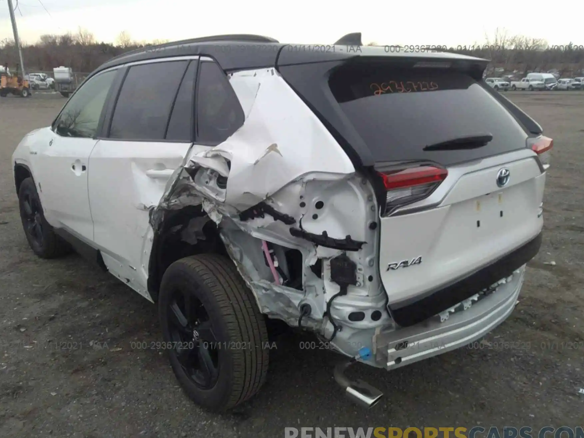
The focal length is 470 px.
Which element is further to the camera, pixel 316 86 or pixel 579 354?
pixel 579 354

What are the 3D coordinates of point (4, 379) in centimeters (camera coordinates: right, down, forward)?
(-180, 100, 294)

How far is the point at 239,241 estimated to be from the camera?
245cm

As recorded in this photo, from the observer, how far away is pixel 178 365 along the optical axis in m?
2.80

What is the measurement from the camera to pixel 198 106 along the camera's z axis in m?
2.69

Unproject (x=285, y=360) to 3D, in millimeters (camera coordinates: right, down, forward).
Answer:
(-42, 931, 3104)

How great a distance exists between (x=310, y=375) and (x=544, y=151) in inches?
75.8

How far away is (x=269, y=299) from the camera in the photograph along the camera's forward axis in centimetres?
231

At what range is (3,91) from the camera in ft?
115

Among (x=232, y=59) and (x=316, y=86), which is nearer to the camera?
(x=316, y=86)

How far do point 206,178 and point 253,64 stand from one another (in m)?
0.62

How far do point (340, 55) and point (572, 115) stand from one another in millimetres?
21074

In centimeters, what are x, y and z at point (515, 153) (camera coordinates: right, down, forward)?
(119, -35, 251)

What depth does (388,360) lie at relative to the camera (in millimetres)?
2077

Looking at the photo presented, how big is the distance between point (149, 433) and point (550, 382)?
235 centimetres

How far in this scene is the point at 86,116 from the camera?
3.81 metres

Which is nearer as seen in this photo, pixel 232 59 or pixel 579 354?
pixel 232 59

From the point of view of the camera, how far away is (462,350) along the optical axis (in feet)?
10.5

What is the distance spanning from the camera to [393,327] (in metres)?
2.09

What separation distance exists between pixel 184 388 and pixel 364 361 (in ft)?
3.98

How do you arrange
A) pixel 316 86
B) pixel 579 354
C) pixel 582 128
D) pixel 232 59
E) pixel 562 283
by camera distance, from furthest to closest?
pixel 582 128, pixel 562 283, pixel 579 354, pixel 232 59, pixel 316 86

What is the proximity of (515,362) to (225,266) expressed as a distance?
2.01 metres

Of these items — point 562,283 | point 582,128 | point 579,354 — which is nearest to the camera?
point 579,354
